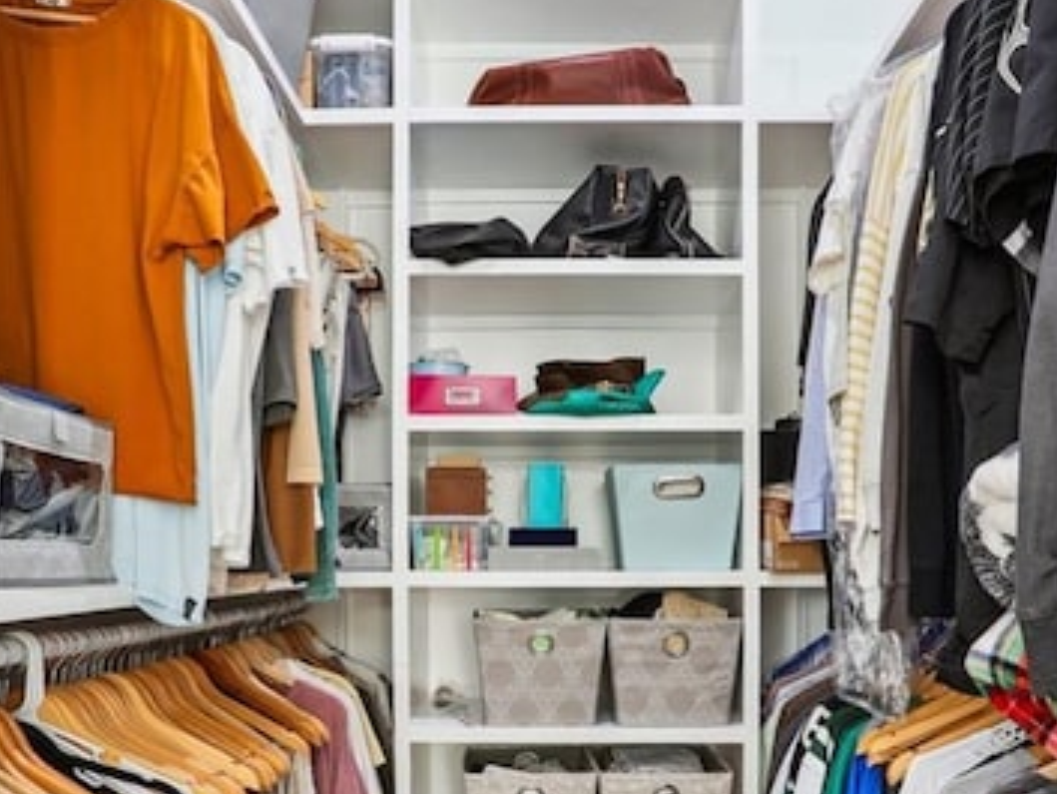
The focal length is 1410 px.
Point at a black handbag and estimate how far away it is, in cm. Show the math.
Position in the image: (624, 220)
Edges: (540, 229), (690, 217)
Span in the image = √((690 - 540)² + (229 - 217)²) = 150 px
True span ≈ 31.9 cm
Depth = focal length · true span / span in the image = 1410 · 31.9 / 150 = 299.9 cm
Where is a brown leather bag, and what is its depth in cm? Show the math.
Position in the image: (585, 79)
Edges: (474, 85), (684, 82)
Span in the image = √((684 - 474)² + (85 - 82)²) = 210 px
True span ≈ 45.0 cm
Depth = focal length · true span / span in the image = 1410 · 45.0 / 210 = 302.1 cm
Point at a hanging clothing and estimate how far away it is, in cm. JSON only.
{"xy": [109, 214], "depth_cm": 192.9}
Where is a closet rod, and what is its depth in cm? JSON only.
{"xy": [145, 636], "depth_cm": 222.5}
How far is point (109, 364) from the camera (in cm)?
193.8
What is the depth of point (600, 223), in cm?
296.7
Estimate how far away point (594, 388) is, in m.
3.015
